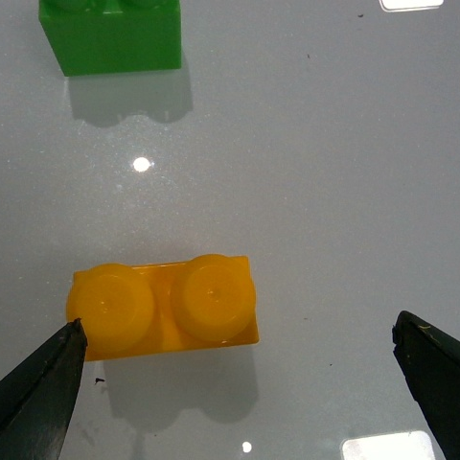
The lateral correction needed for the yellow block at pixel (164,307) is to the left.
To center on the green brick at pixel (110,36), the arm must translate left.
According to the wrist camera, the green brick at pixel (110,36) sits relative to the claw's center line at 61 millimeters up.
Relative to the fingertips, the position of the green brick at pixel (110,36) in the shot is higher.
